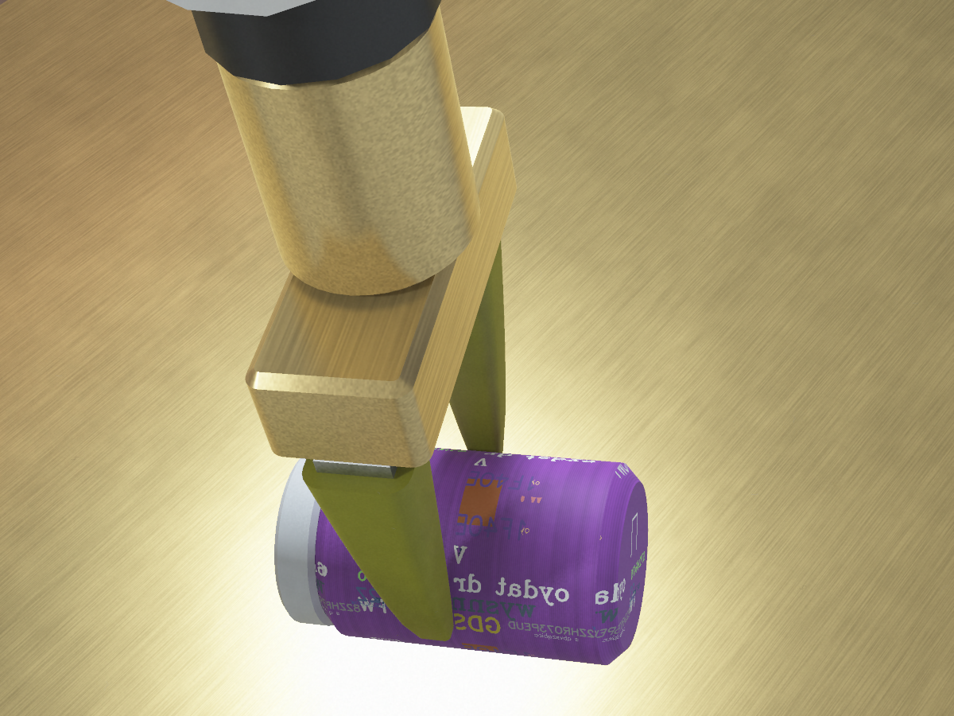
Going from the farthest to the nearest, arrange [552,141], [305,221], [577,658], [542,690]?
[552,141] > [542,690] > [577,658] > [305,221]

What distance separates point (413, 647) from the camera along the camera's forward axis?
70.9 centimetres

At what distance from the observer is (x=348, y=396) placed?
16.91 inches

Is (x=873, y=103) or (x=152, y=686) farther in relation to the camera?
(x=873, y=103)

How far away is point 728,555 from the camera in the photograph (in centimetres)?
74.0

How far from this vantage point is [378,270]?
0.439 m

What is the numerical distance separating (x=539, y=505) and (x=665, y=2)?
53.7 cm

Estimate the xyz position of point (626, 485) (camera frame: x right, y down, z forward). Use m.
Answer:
(0.050, 0.043, 0.548)

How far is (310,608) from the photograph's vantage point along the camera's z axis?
0.568 metres

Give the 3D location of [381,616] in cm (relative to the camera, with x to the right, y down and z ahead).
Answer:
(-3.3, 8.8, 55.6)

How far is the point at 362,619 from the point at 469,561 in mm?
48

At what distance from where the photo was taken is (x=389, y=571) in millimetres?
494

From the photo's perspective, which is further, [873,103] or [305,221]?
[873,103]

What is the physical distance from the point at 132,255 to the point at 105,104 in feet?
0.406

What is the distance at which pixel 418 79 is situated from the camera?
1.336 feet

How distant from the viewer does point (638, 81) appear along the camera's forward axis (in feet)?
3.119

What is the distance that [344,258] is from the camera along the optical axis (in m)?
0.436

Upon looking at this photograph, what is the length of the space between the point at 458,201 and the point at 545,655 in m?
0.183

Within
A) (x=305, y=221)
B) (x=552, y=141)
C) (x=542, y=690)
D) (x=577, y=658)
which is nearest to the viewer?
(x=305, y=221)

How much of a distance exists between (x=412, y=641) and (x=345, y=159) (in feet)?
0.708

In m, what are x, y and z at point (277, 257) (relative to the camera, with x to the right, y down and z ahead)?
(-0.105, -0.053, 0.859)

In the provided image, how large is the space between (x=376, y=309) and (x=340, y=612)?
0.505 feet

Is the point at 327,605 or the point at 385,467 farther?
the point at 327,605
